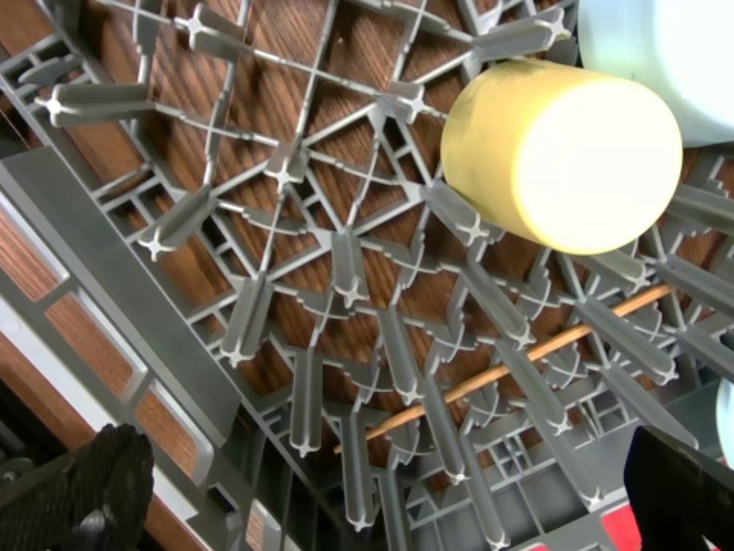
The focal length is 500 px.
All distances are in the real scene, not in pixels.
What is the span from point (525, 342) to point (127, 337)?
6.83 inches

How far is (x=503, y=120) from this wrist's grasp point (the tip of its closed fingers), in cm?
12.3

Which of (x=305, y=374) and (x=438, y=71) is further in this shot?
(x=305, y=374)

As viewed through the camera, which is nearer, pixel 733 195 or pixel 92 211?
pixel 92 211

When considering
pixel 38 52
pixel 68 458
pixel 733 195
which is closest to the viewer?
pixel 68 458

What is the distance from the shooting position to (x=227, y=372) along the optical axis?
0.934 ft

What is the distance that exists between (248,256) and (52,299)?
9.1cm

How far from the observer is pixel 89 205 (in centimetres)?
24.0

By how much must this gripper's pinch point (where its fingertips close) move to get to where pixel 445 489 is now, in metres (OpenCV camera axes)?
(0.050, 0.110, 0.236)

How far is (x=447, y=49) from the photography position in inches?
9.39

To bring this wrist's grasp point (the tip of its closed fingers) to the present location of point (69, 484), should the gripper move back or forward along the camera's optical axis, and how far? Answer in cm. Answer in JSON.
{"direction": "back", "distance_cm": 2.1}

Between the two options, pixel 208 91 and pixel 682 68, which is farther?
pixel 208 91

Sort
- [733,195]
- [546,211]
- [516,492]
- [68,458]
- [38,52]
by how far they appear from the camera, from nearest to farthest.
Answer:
[68,458] < [546,211] < [38,52] < [733,195] < [516,492]

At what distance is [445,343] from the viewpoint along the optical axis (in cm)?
27.3

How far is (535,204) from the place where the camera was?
0.158 m

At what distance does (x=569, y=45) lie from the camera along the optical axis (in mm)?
217

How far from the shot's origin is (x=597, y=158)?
0.152m

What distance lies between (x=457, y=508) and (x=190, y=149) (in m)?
0.276

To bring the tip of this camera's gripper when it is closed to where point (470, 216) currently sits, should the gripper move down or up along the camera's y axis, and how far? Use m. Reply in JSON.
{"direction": "up", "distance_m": 0.056}

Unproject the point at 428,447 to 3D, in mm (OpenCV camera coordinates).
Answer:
(39, 108, 310)

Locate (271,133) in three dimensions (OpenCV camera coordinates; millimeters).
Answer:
(-47, -70, 250)

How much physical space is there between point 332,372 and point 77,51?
0.669 ft

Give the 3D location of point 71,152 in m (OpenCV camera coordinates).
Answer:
(-0.141, -0.059, 0.241)

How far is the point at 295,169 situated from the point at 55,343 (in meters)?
0.108

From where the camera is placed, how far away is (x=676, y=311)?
0.292 meters

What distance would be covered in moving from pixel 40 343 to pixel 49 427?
16.9 cm

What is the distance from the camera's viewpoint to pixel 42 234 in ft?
0.678
